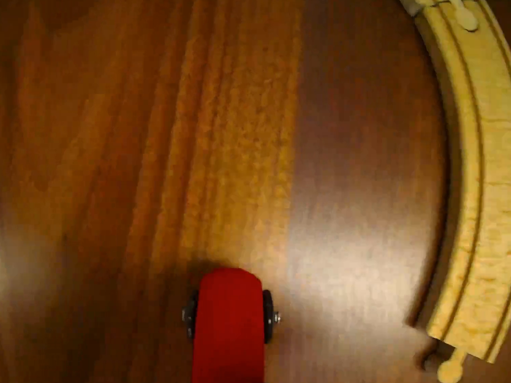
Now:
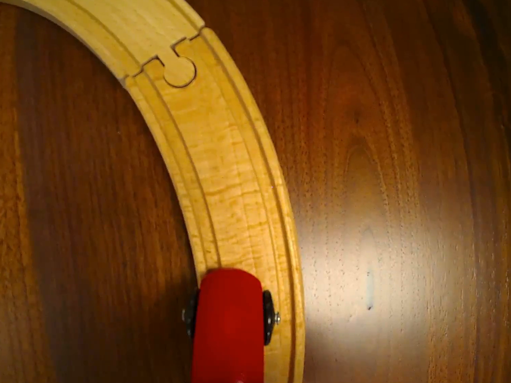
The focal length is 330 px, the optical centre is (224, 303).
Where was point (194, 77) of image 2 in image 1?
[477, 28]
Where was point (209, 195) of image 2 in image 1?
[484, 120]
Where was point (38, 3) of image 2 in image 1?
out of view
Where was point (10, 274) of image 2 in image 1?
[263, 145]
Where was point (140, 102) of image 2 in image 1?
[438, 28]
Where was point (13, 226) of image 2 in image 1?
[279, 97]
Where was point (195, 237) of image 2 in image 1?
[468, 152]
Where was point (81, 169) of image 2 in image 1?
[361, 64]
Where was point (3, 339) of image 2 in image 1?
[236, 212]
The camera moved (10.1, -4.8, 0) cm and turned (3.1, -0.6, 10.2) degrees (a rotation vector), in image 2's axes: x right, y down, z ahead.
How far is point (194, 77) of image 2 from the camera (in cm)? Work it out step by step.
Same point in image 1: (477, 28)
Lens distortion: too large to triangulate
Depth ~ 11.6 cm
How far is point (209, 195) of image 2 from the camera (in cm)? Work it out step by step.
Same point in image 1: (484, 120)
Lens distortion: too large to triangulate
Depth ~ 12.1 cm
